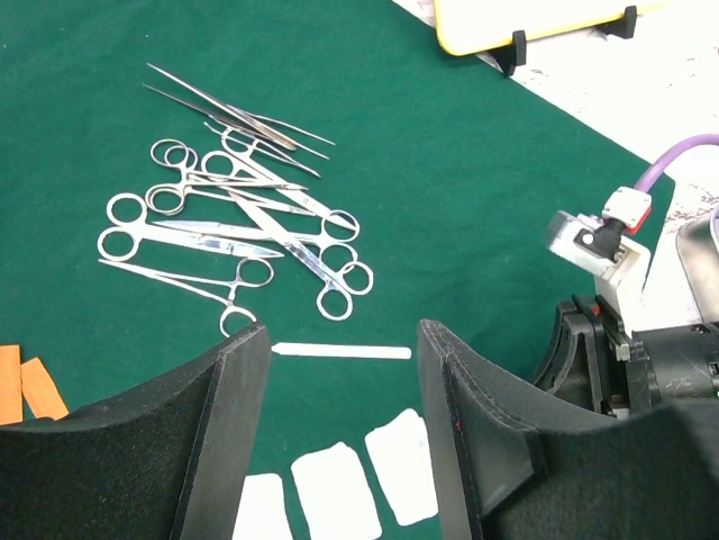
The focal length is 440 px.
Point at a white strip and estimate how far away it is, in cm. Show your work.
Position in the image: (335, 495)
Opposite edges: (303, 507), (368, 487)
Span in pixels = √((368 − 303)² + (507 − 487)²) = 68 px
Real span ≈ 4.9 cm
Distance = focal length × real span ÷ span in pixels = 440 × 4.9 ÷ 68 = 31.7 cm
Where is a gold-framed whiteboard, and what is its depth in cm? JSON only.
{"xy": [473, 27], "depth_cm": 39.7}
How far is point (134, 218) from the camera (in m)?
0.333
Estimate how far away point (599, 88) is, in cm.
46.3
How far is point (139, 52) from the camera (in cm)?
36.2
